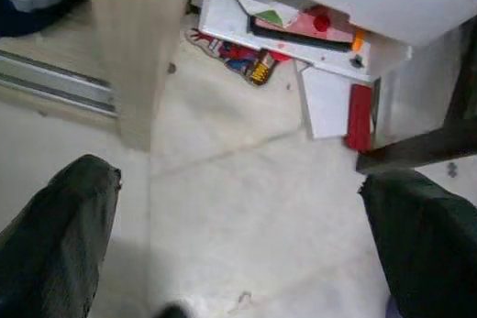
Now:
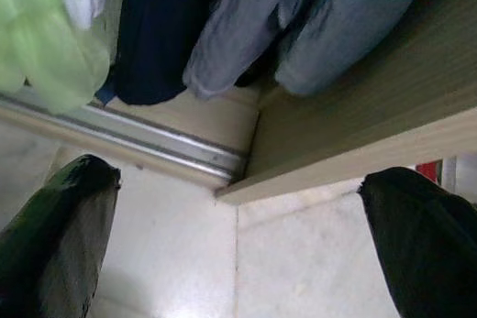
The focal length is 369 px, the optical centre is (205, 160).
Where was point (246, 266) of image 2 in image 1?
[159, 214]
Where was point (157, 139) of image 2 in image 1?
[46, 80]
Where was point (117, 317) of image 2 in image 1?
hidden
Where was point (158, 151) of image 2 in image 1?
[48, 93]
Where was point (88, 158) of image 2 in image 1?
on the gripper
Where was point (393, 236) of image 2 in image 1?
on the gripper
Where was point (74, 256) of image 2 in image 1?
on the gripper
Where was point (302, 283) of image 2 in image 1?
[221, 232]
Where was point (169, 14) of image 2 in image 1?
out of view
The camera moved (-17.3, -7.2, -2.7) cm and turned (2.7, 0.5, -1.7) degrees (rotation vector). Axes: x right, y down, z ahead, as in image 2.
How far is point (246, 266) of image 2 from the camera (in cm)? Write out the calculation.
Match in image 1: (159, 214)
Lens distortion: small
Without the rotation = (159, 214) rotated by (-2.7, -0.5, 1.7) degrees = (153, 231)
Shift in x = 153 − 246 = -93 px
Pixels from centre = 153 − 205 = -52 px
Depth = (focal length × move right − pixels from centre × move ahead) / shift = (369 × (-17.3) − (-52) × (-2.7)) / (-93) = (-6383.7 − 140.4) / (-93) = -6524.1 / (-93) = 70.2 cm
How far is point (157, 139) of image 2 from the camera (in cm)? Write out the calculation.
Match in image 1: (46, 80)
Lens distortion: small
Without the rotation = (46, 80) rotated by (-2.7, -0.5, 1.7) degrees = (46, 93)
Shift in x = 46 − 157 = -111 px
Pixels from centre = 46 − 205 = -159 px
Depth = (focal length × move right − pixels from centre × move ahead) / shift = (369 × (-17.3) − (-159) × (-2.7)) / (-111) = (-6383.7 − 429.3) / (-111) = -6813 / (-111) = 61.4 cm
